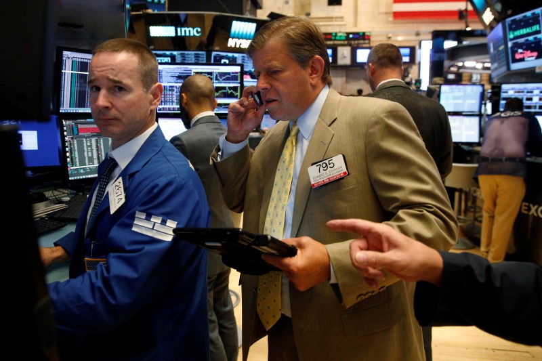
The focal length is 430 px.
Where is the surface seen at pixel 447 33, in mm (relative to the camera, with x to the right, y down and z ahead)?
(4091, -3408, 10016)

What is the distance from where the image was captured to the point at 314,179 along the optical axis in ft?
4.52

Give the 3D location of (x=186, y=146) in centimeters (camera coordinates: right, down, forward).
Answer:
(-53, -21, 271)

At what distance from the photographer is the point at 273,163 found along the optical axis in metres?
1.62

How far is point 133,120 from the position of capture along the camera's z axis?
149 cm

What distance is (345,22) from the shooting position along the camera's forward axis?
1388 centimetres

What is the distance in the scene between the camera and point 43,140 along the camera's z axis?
2.67 m

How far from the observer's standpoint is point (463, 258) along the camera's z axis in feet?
3.03

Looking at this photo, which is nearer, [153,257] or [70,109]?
[153,257]

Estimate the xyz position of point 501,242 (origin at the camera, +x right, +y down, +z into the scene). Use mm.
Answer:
(2513, 672, 4707)

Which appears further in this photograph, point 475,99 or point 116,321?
point 475,99

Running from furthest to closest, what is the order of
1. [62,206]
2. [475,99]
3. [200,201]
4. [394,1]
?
[394,1] > [475,99] > [62,206] > [200,201]

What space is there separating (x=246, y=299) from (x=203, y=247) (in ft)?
1.56

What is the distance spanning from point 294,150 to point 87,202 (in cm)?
75

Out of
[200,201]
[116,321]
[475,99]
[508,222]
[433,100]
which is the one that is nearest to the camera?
[116,321]

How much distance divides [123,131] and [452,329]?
310cm

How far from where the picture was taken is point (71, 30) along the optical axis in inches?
112

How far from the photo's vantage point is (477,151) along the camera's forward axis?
229 inches

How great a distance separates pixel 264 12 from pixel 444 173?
40.7 feet

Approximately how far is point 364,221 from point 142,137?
867 millimetres

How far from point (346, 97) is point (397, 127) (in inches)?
11.3

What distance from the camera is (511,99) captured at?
466 centimetres

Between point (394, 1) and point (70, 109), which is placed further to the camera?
point (394, 1)
